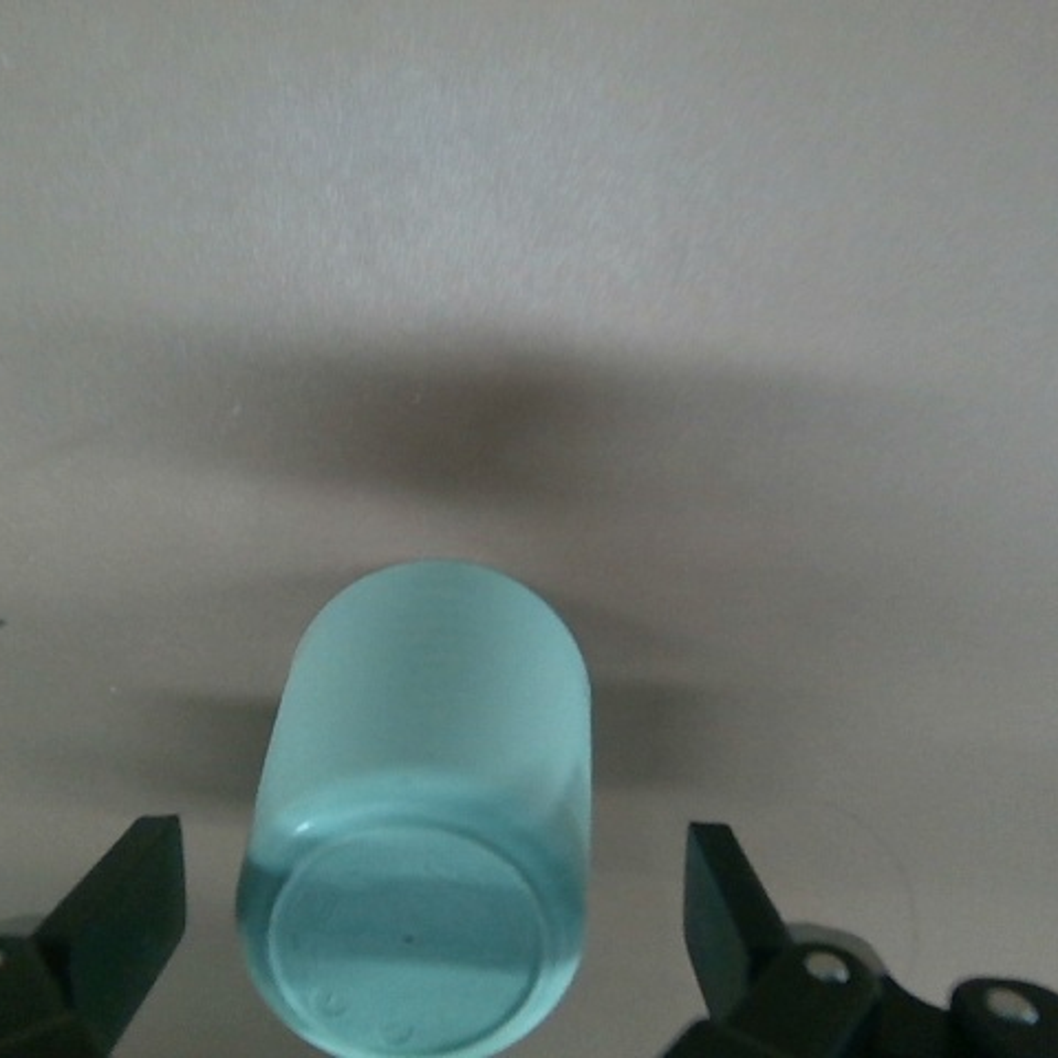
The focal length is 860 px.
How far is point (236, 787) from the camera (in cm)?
21.3
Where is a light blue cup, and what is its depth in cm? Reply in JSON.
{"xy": [413, 882], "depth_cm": 12.6}
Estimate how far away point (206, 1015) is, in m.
0.231
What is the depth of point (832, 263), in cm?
18.3
